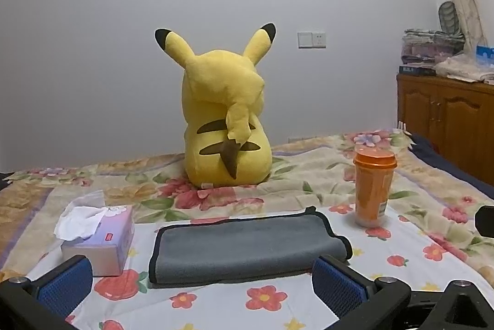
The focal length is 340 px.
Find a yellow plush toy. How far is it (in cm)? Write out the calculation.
Position in the image: (228, 148)
Endpoints: (216, 50), (223, 185)
Apparent span = √((223 - 216)² + (185 - 50)²) = 135 px
Actual span ≈ 36.0 cm
Depth = focal length · actual span / apparent span = 340 · 36.0 / 135 = 90.7 cm
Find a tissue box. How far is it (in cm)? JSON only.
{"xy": [105, 250], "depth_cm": 49.3}
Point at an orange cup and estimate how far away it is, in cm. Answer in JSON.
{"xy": [374, 164], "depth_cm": 55.1}
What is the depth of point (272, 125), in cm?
197.2
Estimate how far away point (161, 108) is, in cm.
188.0
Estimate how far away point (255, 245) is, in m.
0.547
